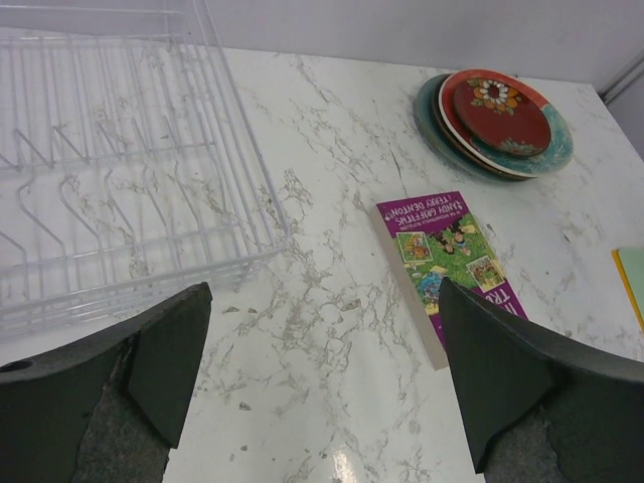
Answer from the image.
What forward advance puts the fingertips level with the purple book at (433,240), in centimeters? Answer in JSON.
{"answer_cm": 21.8}
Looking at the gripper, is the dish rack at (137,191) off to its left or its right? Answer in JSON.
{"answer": "left"}
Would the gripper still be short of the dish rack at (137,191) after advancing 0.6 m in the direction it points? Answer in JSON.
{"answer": false}
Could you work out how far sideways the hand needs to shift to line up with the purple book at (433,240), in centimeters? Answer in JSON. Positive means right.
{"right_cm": 12.7}
